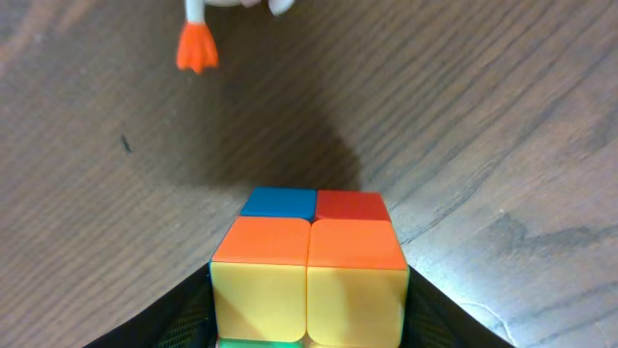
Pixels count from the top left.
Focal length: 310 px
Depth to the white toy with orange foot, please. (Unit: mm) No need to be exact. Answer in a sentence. In camera coordinates, the white toy with orange foot has a depth of 118 millimetres.
